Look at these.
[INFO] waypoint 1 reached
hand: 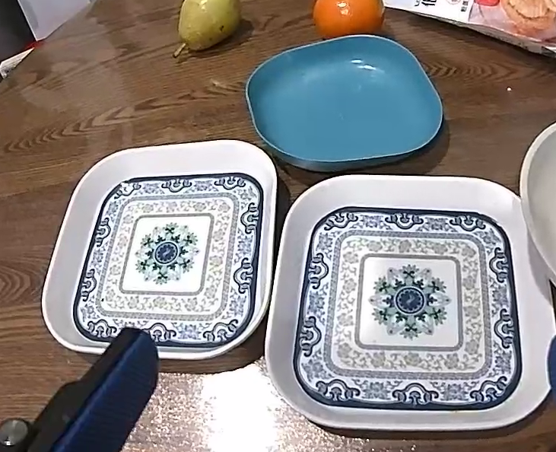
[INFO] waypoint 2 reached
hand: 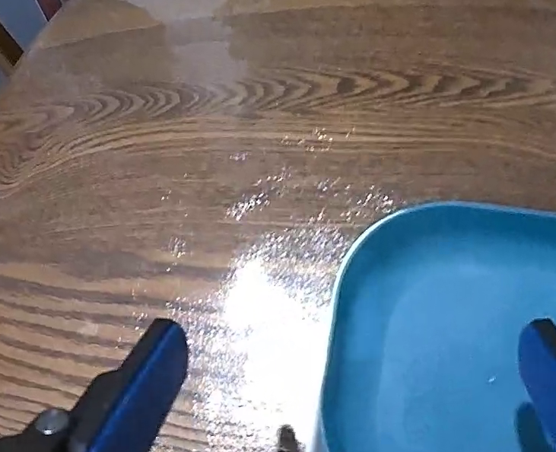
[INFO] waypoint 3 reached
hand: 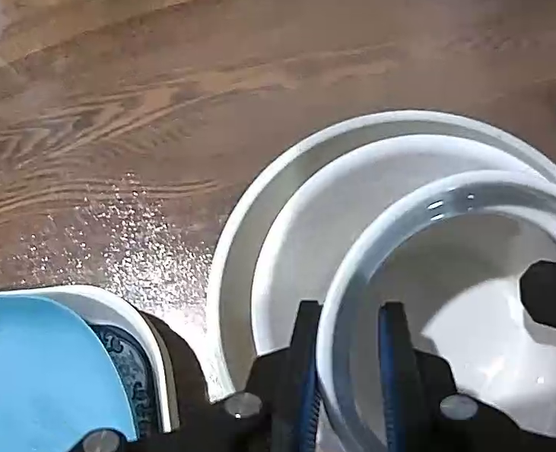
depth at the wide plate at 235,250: 15 centimetres
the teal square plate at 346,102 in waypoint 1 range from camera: 34 centimetres
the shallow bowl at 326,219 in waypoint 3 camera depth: 15 centimetres
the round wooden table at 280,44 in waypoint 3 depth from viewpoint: 26 centimetres
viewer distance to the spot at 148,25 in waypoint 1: 46 centimetres
